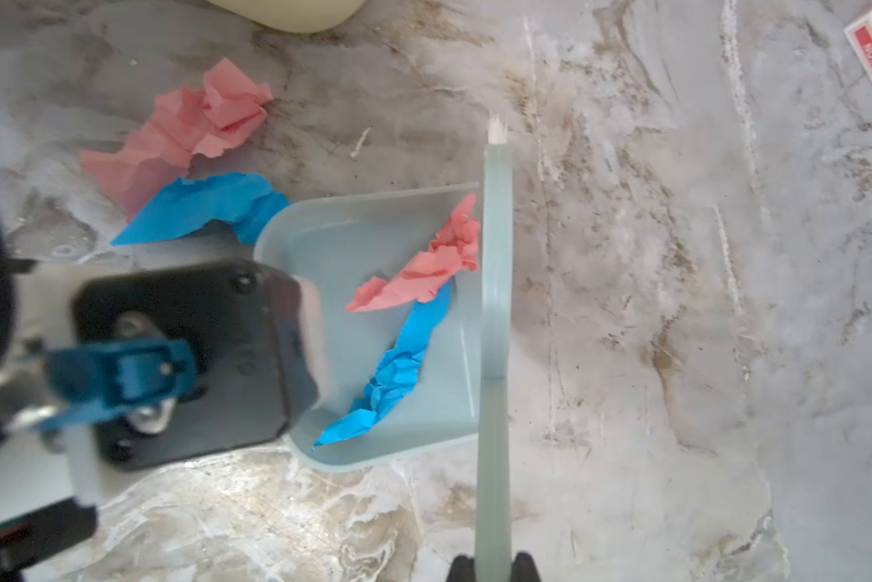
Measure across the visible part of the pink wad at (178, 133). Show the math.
True span: about 8.2 cm
Edge pixels: (102, 187), (252, 82)
Span in the image = sqrt((252 - 102)^2 + (187 - 82)^2) = 183 px
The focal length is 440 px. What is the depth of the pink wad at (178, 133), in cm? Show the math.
Depth = focal length * true span / span in the image = 440 * 8.2 / 183 = 19.7 cm
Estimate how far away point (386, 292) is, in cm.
22.8
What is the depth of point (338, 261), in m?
0.230
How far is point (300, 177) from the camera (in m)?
0.231
